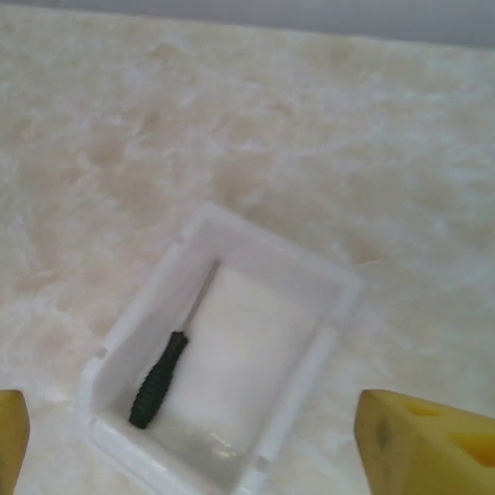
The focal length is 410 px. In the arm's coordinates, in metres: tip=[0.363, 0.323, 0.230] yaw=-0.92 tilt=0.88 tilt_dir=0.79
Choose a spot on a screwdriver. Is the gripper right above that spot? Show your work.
Screwdriver: pixel (166, 361)
Spot straight below the gripper: (241, 430)
Error right in the picture ≈ -0.053 m
Error up in the picture ≈ 0.049 m
Picture right, in the arm's axes = (cos(yaw), sin(yaw)) = (cos(-0.92), sin(-0.92)) = (0.606, -0.796)
Picture up, in the arm's axes = (-sin(yaw), cos(yaw)) = (0.796, 0.606)
Move = error right × picture right + error up × picture up = -0.053 × (0.606, -0.796) + 0.049 × (0.796, 0.606) = (0.007, 0.072) m
Goal = tip + move = (0.363, 0.323) + (0.007, 0.072) = (0.370, 0.395) m
Distance to move = √(0.007² + 0.072²) = 0.072 m
Lined up (within 0.02 m)? 0.072 ≥ 0.02, so no
